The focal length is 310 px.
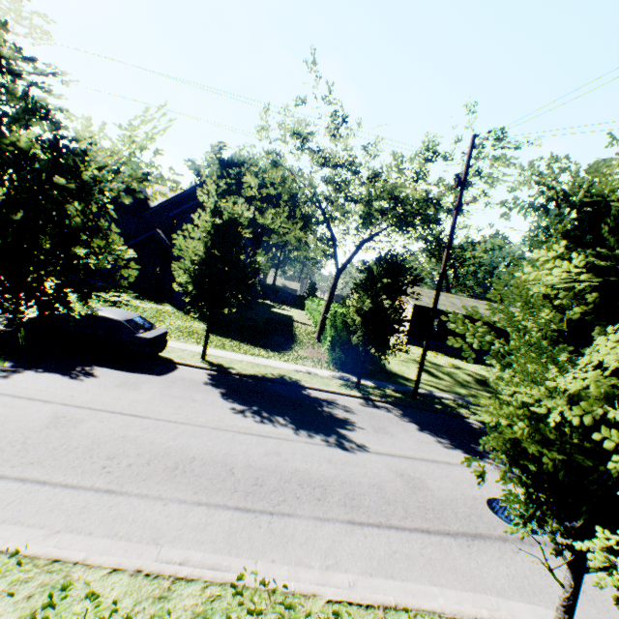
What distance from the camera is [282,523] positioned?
5.20 meters

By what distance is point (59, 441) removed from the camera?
20.1ft

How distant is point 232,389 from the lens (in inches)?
432

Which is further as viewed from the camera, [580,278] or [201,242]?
[201,242]

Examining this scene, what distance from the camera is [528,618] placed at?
4.36 metres

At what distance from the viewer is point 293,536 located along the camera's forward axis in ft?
16.4

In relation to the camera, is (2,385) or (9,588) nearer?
(9,588)

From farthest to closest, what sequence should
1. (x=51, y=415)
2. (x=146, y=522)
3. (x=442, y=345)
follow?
(x=442, y=345), (x=51, y=415), (x=146, y=522)

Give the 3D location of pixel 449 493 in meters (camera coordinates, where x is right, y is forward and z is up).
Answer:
(3.23, 7.14, -4.25)

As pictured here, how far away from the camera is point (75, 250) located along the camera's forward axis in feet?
13.3

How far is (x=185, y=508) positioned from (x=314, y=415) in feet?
18.1

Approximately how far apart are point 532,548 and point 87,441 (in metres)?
8.91

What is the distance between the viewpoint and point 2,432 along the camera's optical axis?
6020 millimetres

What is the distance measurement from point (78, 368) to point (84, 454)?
525cm

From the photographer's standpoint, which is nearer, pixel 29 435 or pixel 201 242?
pixel 29 435

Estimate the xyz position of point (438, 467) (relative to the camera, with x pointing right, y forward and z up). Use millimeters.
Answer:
(3461, 8297, -4239)

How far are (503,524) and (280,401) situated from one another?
6734 millimetres

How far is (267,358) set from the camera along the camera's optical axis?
54.1 feet

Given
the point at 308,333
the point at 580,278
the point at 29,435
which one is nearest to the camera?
the point at 580,278

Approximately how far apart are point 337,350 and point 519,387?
14033mm

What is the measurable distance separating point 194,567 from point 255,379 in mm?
8592

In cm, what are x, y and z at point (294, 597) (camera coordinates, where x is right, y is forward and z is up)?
(-19, 387, -360)

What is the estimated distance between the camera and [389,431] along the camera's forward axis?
33.0ft
